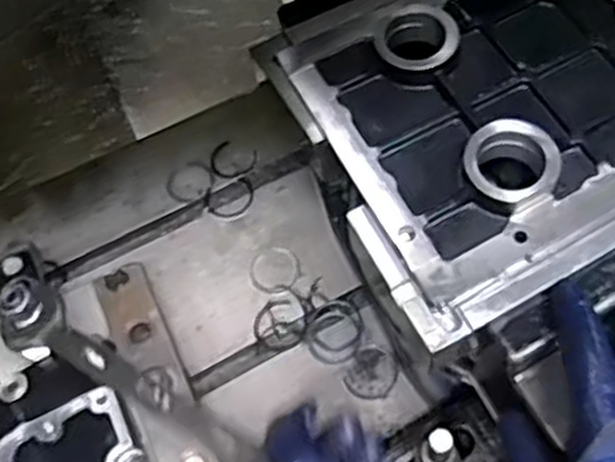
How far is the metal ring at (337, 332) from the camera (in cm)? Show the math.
Endpoints: (334, 300), (334, 365)
Real span ~ 5.4 cm
Span in the image = 365 - 300 = 65 px
Focal length ~ 780 px
Depth = focal length * real span / span in the image = 780 * 5.4 / 65 = 64.8 cm
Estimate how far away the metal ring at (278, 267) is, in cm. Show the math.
Endpoints: (248, 270), (301, 270)
Real span ~ 4.6 cm
Span in the image = 301 - 248 = 53 px
Depth = focal length * real span / span in the image = 780 * 4.6 / 53 = 67.7 cm
